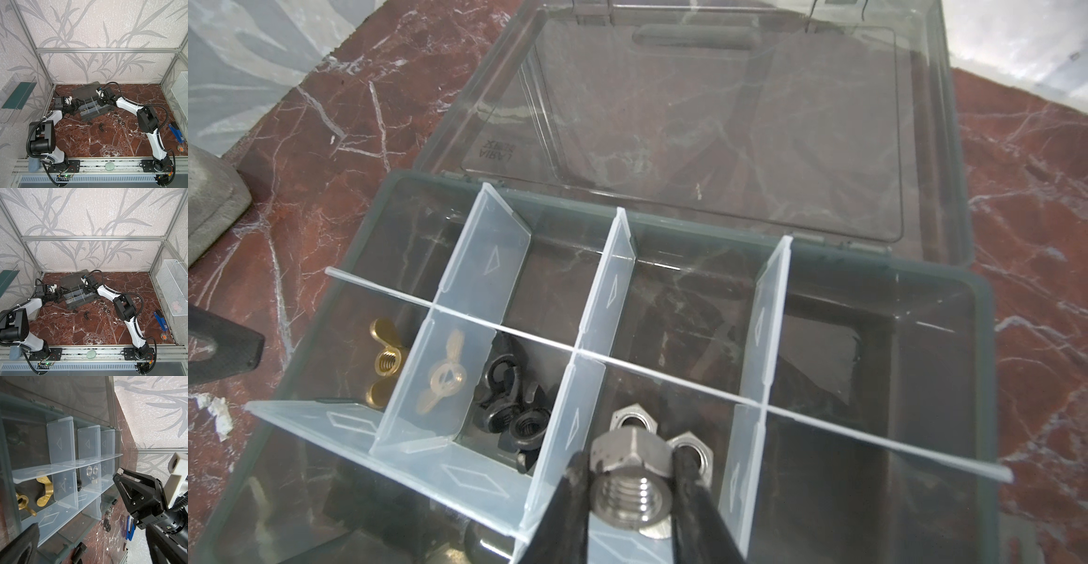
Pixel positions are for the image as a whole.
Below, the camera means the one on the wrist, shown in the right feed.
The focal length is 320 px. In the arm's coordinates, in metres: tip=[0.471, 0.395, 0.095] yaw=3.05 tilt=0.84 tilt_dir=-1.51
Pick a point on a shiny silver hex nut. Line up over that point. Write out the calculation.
Shiny silver hex nut: pixel (629, 496)
Where the gripper would land: (623, 465)
Offset right in the image ≈ 0.002 m
Offset up in the image ≈ -0.005 m
Image right, in the arm's axes = (cos(yaw), sin(yaw)) = (cos(3.05), sin(3.05)) = (-0.996, 0.091)
Image up, in the arm's axes = (-sin(yaw), cos(yaw)) = (-0.091, -0.996)
Move = offset right × image right + offset up × image up = 0.002 × (-0.996, 0.091) + (-0.005) × (-0.091, -0.996) = (-0.002, 0.005) m
New position = tip + move = (0.471, 0.395) + (-0.002, 0.005) = (0.469, 0.400) m
Distance to move = √((-0.002)² + 0.005²) = 0.005 m
Lined up to begin with (within 0.02 m)? 0.005 < 0.02, so yes
